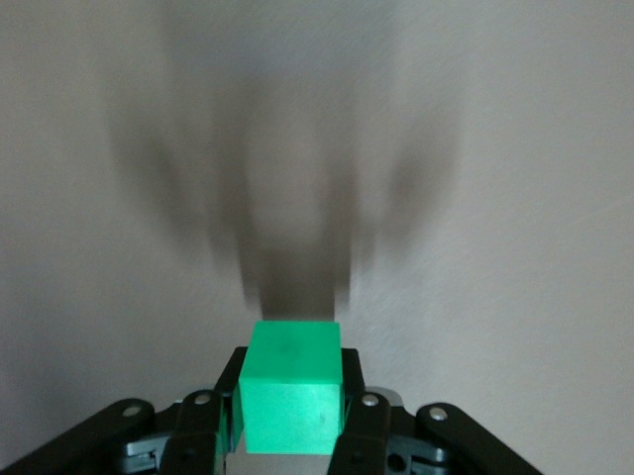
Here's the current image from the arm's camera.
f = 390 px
Give me the depth of the green cube located at [293, 386].
(1) 0.063 m
(2) 0.123 m
(3) 0.032 m
Answer: (2)
Give me the depth of the spot at pixel [399, 180].
(1) 0.067 m
(2) 0.165 m
(3) 0.105 m
Answer: (2)
Give me the depth of the spot at pixel [472, 282].
(1) 0.177 m
(2) 0.084 m
(3) 0.122 m
Answer: (1)
